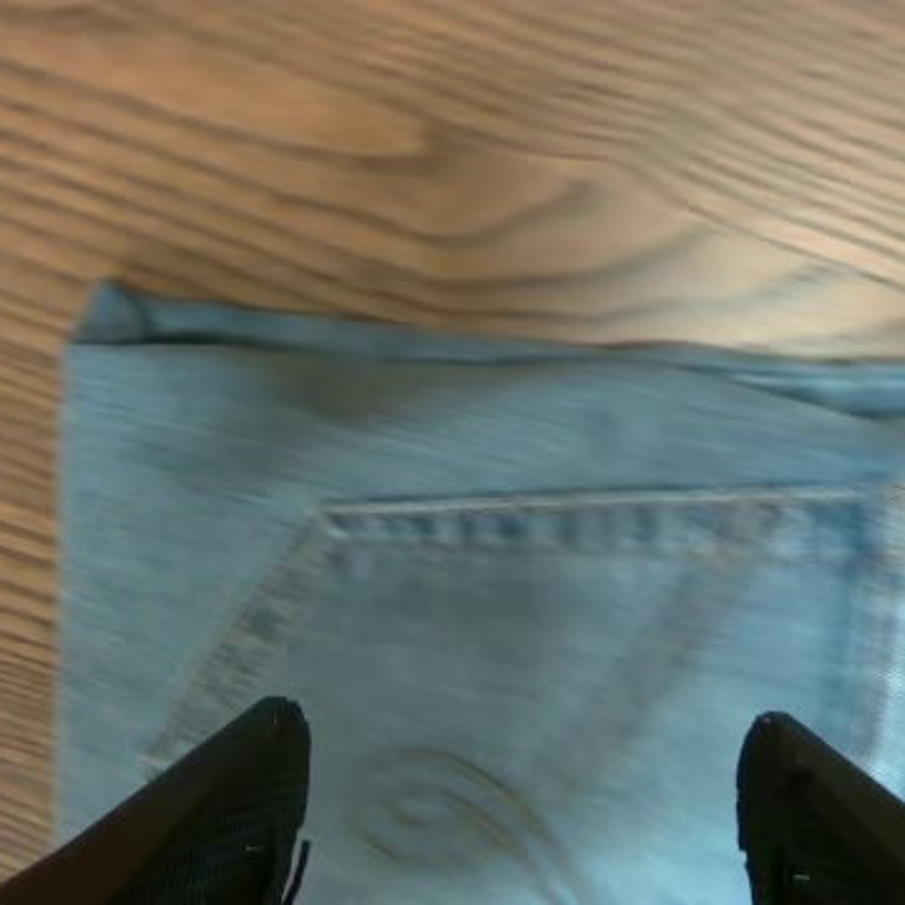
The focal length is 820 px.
[request] What distance lies between the jeans seen at (602, 544) and the tips of the gripper?
[reply] About 11.2cm.
